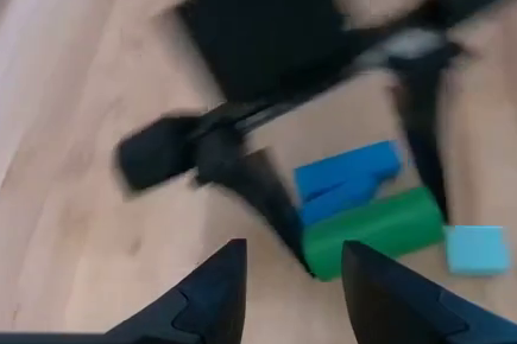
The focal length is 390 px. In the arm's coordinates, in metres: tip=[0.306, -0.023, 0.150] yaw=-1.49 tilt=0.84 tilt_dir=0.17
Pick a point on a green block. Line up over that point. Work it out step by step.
Green block: pixel (396, 223)
Going straight down, the gripper lands at: (299, 340)
Offset right in the picture ≈ 0.045 m
Offset up in the picture ≈ 0.034 m
Picture right, in the arm's axes = (cos(yaw), sin(yaw)) = (cos(-1.49), sin(-1.49)) = (0.081, -0.997)
Picture up, in the arm's axes = (-sin(yaw), cos(yaw)) = (0.997, 0.081)
Move = offset right * picture right + offset up * picture up = 0.045 * (0.081, -0.997) + 0.034 * (0.997, 0.081) = (0.038, -0.042) m
New position = tip + move = (0.306, -0.023) + (0.038, -0.042) = (0.344, -0.065) m
Length of the move = sqrt(0.038^2 + (-0.042)^2) = 0.057 m
Already lined up (within 0.02 m)? 0.057 >= 0.02, so no
